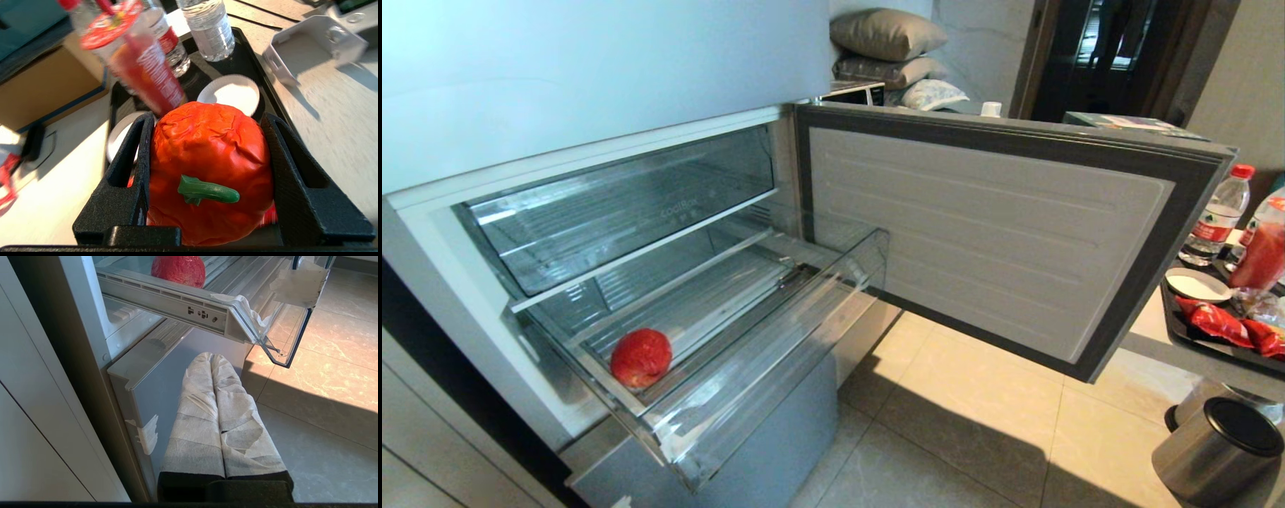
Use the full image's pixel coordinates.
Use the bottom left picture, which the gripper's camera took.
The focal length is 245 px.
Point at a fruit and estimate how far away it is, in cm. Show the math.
Location: (178, 266)
Edges: (154, 257), (205, 271)
Apparent size = √((205 − 154)² + (271 − 257)²) = 53 px
Actual size ≈ 7.1 cm
Depth = focal length × actual size ÷ apparent size = 245 × 7.1 ÷ 53 = 32.8 cm
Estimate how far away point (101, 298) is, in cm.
29.7
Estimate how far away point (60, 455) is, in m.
0.359
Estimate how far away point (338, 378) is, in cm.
148.3
